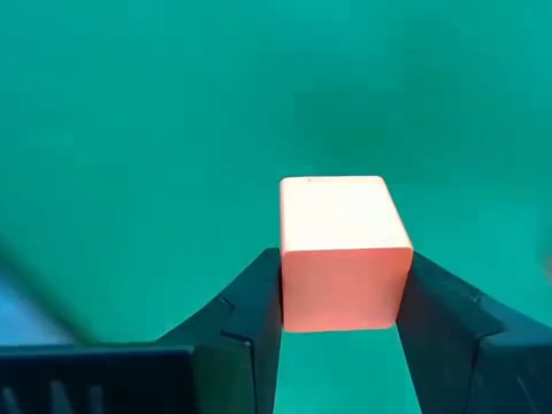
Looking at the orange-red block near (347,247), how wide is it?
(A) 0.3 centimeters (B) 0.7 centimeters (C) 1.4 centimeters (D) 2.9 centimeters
D

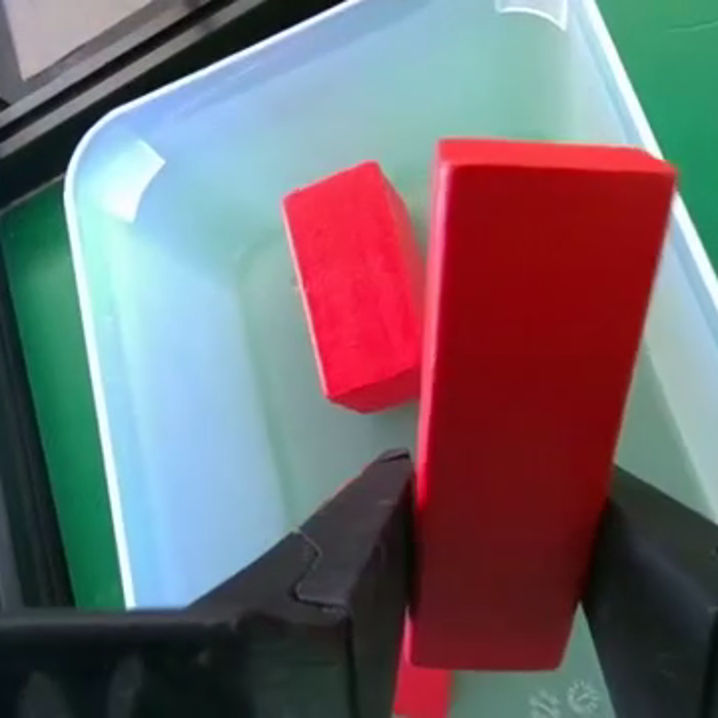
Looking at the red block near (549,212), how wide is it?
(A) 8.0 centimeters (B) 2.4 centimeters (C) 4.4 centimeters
B

